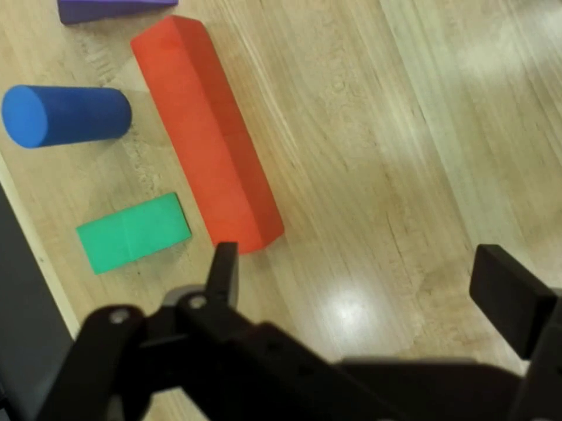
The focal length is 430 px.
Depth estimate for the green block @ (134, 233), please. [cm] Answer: 31.3 centimeters
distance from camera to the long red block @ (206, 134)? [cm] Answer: 26.1 centimeters
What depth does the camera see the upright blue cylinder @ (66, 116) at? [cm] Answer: 26.6 centimeters
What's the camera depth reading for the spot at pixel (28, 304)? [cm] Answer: 198.2 centimeters
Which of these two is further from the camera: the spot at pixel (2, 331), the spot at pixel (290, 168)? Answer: the spot at pixel (2, 331)
